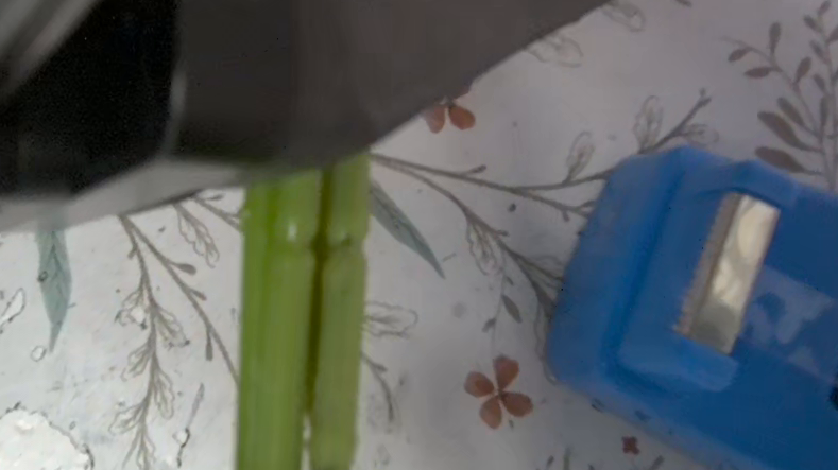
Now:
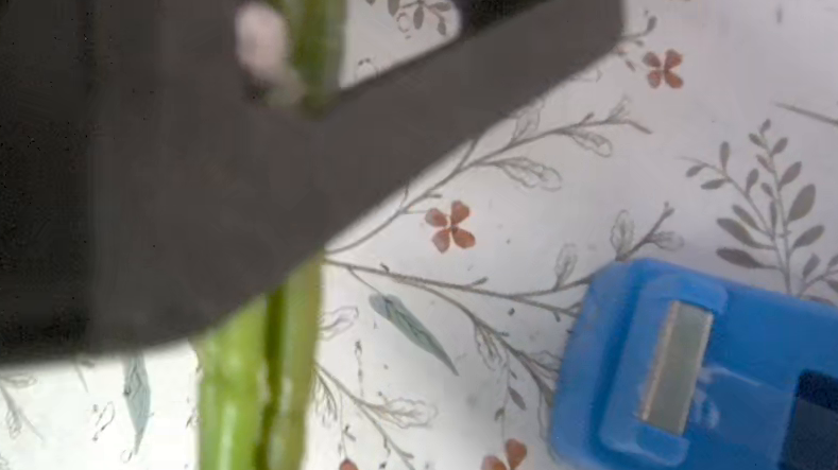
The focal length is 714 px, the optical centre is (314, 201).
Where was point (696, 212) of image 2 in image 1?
[735, 104]
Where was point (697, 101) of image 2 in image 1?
out of view
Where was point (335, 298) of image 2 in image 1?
hidden
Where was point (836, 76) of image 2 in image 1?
out of view
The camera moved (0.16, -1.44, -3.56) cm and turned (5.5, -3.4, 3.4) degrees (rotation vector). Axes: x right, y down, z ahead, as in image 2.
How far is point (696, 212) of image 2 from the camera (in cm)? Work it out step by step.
In image 1: (735, 104)
Lens distortion: small
Without the rotation = (735, 104) rotated by (-5.5, 3.4, -3.4) degrees = (785, 144)
Shift in x = 785 - 696 = 89 px
Pixels from centre = 785 - 314 = 471 px
Depth = (focal length * move right - pixels from centre * move ahead) / shift = (714 * 0.16 - 471 * (-3.56)) / 89 = (114.24 - (-1676.76)) / 89 = 1791 / 89 = 20.1 cm
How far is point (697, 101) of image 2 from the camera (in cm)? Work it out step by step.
In image 1: out of view, so can't triangulate
Depth: about 20.5 cm
